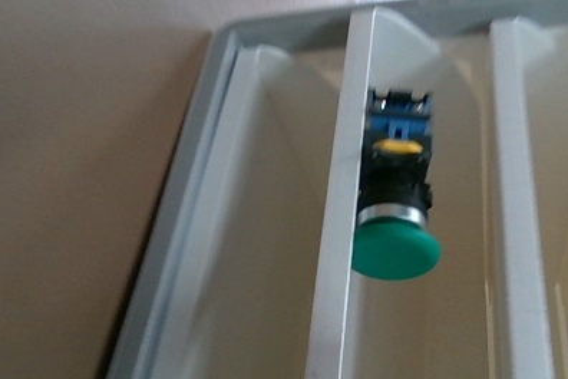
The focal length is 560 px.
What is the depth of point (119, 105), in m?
0.219
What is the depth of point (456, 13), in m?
0.274
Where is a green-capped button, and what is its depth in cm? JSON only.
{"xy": [393, 251], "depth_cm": 20.4}
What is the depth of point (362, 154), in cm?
22.2
